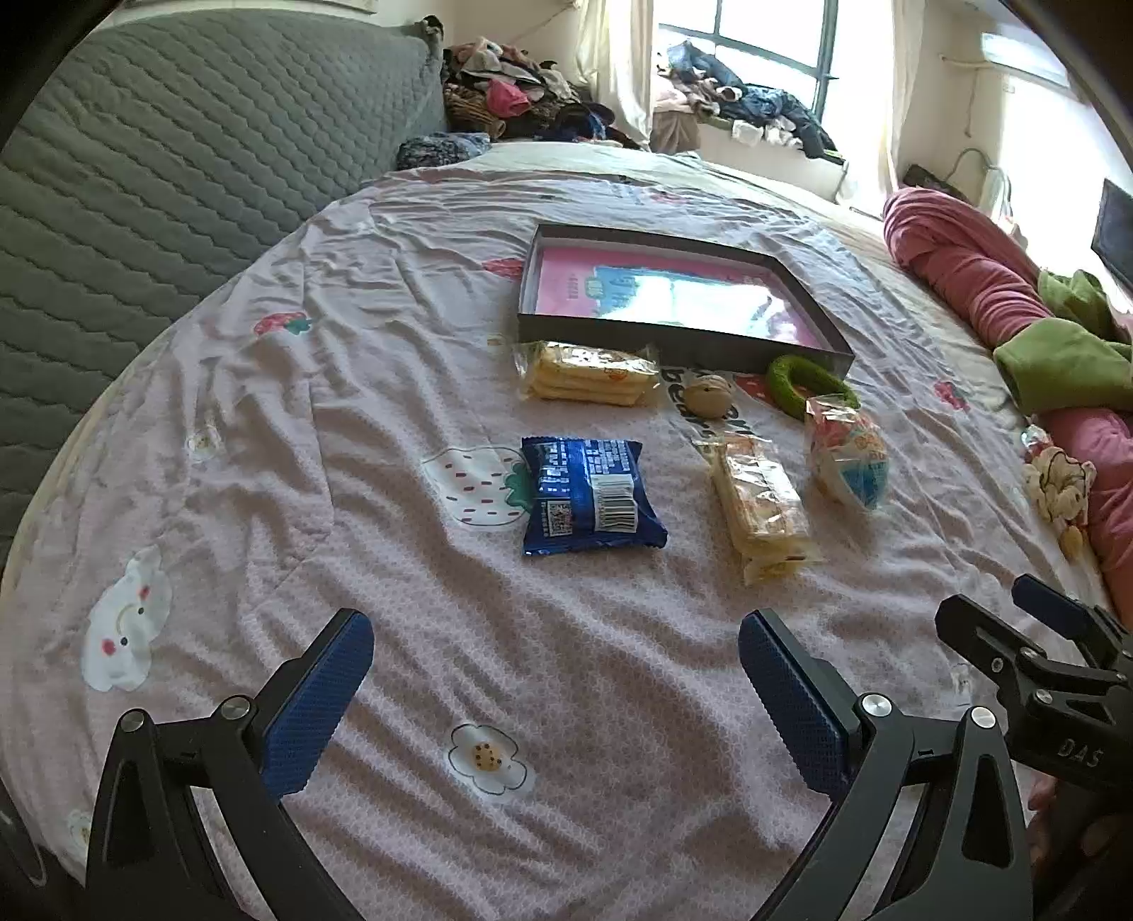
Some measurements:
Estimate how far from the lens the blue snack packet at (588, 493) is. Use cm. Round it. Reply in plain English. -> Along the camera's viewing axis, the blue snack packet at (588, 493) is 22 cm out.
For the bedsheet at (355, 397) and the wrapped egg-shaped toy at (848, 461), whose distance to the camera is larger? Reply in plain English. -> Seen from the camera, of the bedsheet at (355, 397) and the wrapped egg-shaped toy at (848, 461) the further one is the bedsheet.
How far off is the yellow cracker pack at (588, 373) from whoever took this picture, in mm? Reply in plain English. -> Along the camera's viewing axis, the yellow cracker pack at (588, 373) is 284 mm out.
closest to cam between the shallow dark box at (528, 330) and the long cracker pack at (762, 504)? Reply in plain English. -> Comparing the shallow dark box at (528, 330) and the long cracker pack at (762, 504), the smaller distance from the camera belongs to the long cracker pack.
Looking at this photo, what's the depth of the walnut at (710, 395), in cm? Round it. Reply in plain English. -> From the viewpoint of this photo, the walnut at (710, 395) is 29 cm away.
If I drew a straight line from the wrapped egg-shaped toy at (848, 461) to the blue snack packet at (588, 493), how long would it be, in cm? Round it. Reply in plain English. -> The Euclidean distance from the wrapped egg-shaped toy at (848, 461) to the blue snack packet at (588, 493) measures 16 cm.
